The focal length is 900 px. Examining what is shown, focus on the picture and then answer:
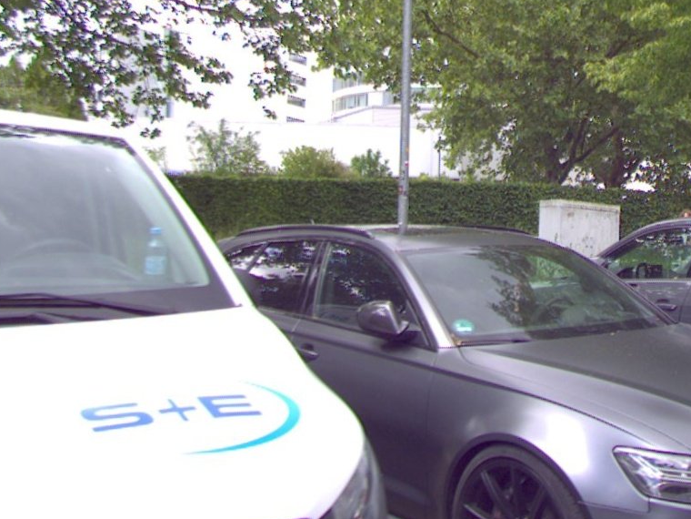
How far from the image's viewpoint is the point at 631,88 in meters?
9.28

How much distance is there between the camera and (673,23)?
7.62 m

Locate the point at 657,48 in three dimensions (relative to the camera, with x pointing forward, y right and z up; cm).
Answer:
(809, 294, 191)

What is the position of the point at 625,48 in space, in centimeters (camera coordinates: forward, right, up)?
(946, 306, 221)

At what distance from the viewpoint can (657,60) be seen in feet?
28.5

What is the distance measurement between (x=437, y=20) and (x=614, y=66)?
49.6ft

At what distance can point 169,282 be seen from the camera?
2.79m

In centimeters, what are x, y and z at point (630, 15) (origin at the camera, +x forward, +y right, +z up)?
(827, 273, 224)

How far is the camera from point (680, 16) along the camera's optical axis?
7525mm

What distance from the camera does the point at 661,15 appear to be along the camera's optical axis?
777 centimetres

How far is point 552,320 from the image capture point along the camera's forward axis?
4.57 metres

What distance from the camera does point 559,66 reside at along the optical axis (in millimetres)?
20482

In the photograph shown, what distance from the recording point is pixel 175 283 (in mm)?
2575
